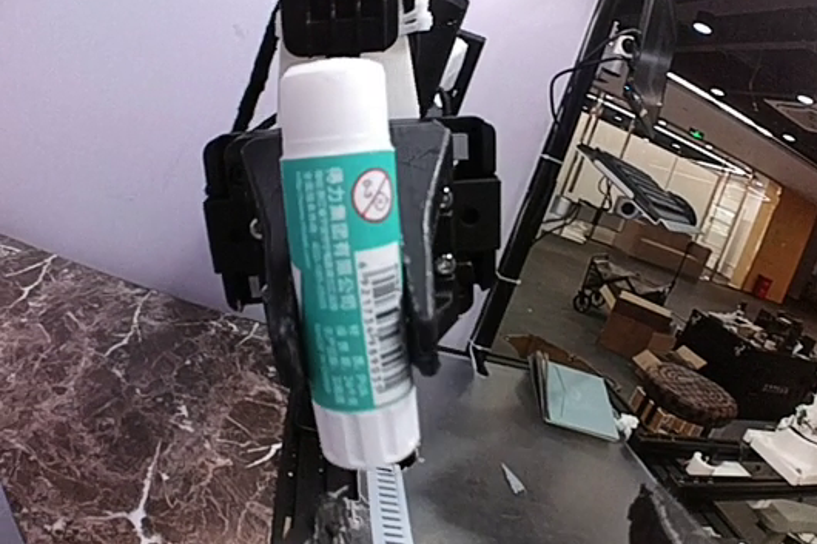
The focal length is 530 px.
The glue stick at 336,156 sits 0.092 metres from the camera.
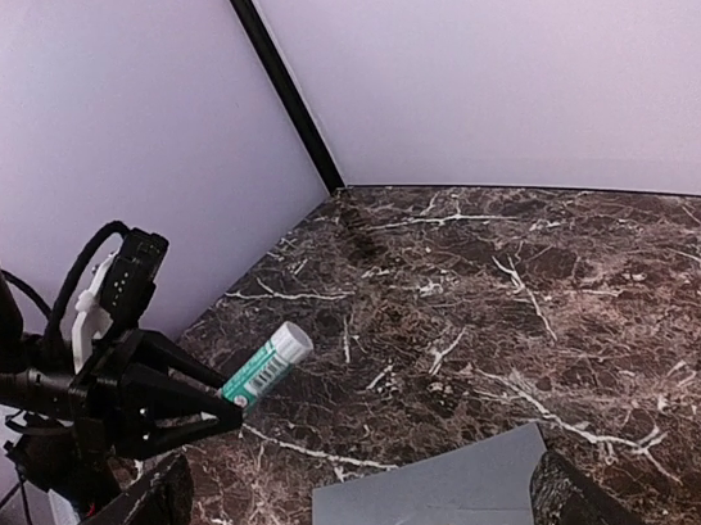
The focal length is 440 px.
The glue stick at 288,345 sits 0.251 metres from the camera.
